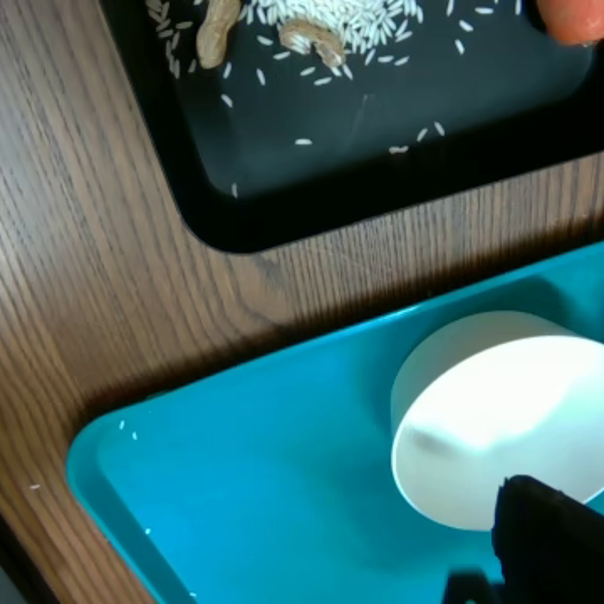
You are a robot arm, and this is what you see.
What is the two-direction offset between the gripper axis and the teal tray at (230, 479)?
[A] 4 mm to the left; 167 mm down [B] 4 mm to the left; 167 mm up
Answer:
[A] 4 mm to the left; 167 mm down
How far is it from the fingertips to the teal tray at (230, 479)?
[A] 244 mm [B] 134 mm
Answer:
[A] 244 mm
